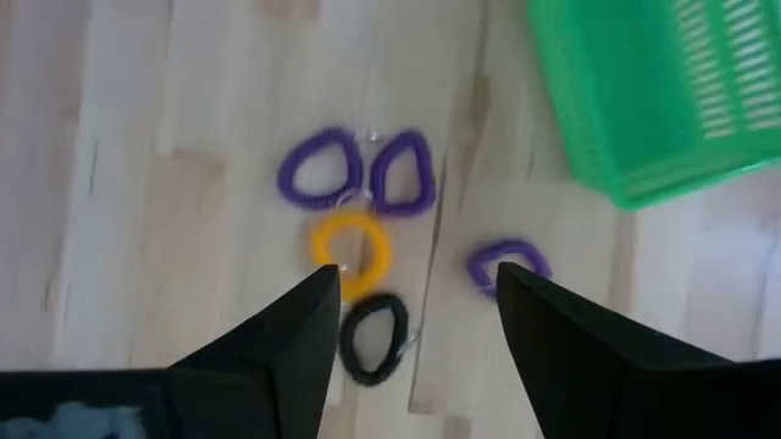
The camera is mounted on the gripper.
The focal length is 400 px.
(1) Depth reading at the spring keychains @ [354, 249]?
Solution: 24.9 cm
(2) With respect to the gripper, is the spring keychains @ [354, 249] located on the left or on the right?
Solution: left
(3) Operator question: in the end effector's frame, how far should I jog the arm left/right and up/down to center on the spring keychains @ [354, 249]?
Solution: left: 3.2 cm and down: 5.1 cm
